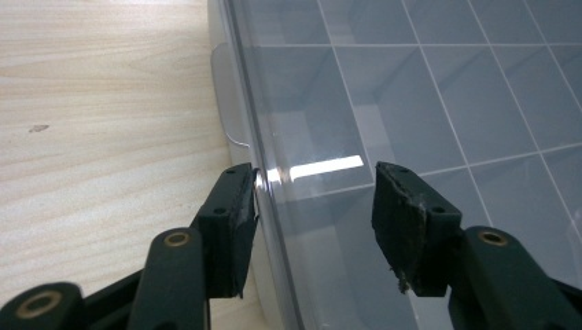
Prompt: Please determine whether the spot at pixel (41,65) is closer to the camera than the spot at pixel (13,190). True or false?
Response: false

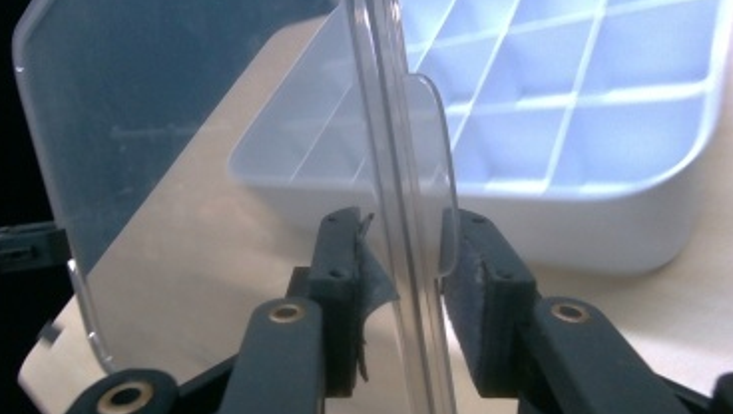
Prompt: Please determine whether the spot at pixel (600,231) is closer to the camera than the spot at pixel (604,2). True or false?
Response: true

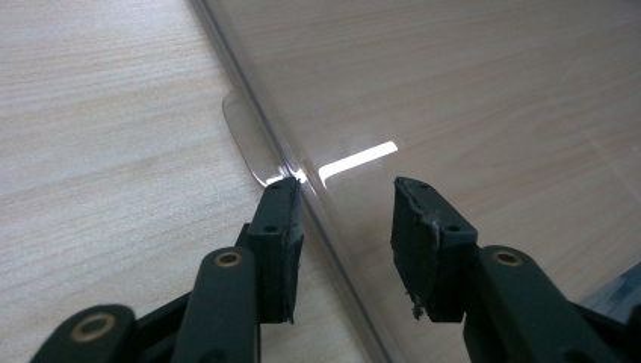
Prompt: Please determine whether the spot at pixel (283,266) is closer to the camera than the spot at pixel (327,133). True or false?
Response: true

